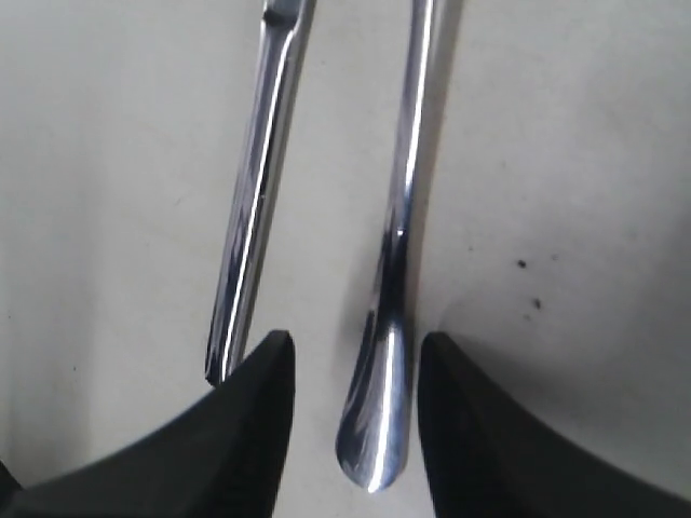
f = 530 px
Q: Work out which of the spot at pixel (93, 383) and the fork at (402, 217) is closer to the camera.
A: fork at (402, 217)
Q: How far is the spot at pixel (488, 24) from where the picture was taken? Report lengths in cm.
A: 9.3
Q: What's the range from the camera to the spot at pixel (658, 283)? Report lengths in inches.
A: 3.4
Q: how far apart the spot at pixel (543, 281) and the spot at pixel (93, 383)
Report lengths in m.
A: 0.177
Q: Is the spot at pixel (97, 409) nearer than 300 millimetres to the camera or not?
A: Yes.
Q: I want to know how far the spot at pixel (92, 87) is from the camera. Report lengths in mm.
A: 161
